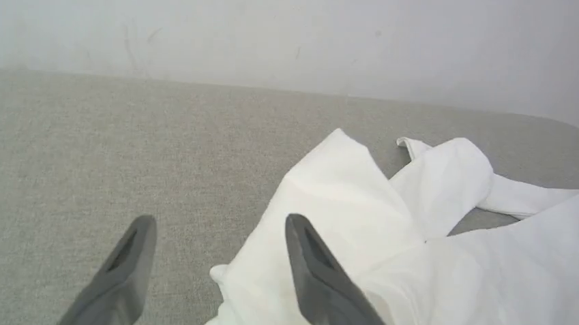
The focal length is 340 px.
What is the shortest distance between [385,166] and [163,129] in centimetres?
21.6

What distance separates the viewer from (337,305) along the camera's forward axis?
0.248 feet

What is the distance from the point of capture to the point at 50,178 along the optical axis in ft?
0.739

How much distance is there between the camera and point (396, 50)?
628 mm

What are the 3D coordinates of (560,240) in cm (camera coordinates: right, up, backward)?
(22.8, -6.7, -31.5)

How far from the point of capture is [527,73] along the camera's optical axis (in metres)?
0.767

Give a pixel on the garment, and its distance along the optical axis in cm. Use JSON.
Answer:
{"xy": [412, 267], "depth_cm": 18.4}

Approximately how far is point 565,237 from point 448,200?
0.112 metres

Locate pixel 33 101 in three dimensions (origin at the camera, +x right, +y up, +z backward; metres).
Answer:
(-0.245, 0.060, -0.289)

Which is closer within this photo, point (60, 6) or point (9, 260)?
point (9, 260)

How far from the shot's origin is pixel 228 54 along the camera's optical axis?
53.9 centimetres

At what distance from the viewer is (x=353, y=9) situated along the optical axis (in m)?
0.548

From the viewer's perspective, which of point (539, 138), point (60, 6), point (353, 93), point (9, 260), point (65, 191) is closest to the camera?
point (9, 260)

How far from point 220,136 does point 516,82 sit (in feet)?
2.367

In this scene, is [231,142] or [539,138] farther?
[539,138]

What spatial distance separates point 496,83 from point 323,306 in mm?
822

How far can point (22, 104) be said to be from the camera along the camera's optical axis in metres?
0.280

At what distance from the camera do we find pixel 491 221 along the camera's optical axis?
33.1 centimetres
